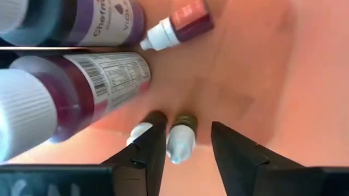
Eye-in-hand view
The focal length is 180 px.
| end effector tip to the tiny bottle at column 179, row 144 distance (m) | 0.012 |
